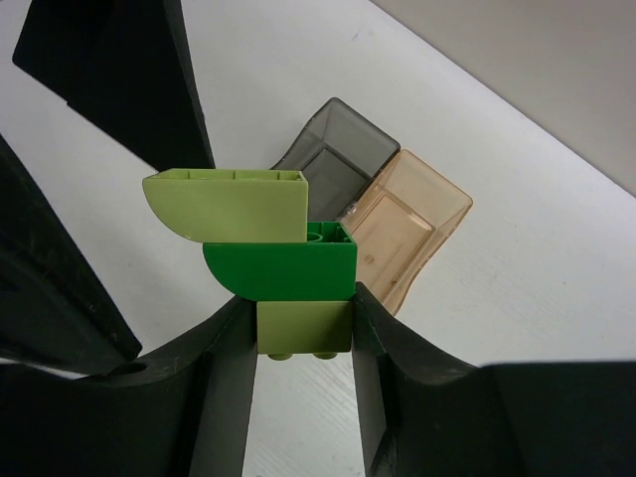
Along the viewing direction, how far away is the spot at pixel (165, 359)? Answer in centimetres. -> ~7.9 cm
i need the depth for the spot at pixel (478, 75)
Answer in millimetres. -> ~487 mm
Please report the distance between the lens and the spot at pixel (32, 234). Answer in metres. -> ~0.068 m
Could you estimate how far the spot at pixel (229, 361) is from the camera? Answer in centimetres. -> ~9.5 cm
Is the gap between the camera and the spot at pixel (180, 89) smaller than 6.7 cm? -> no
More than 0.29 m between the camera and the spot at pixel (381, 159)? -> yes
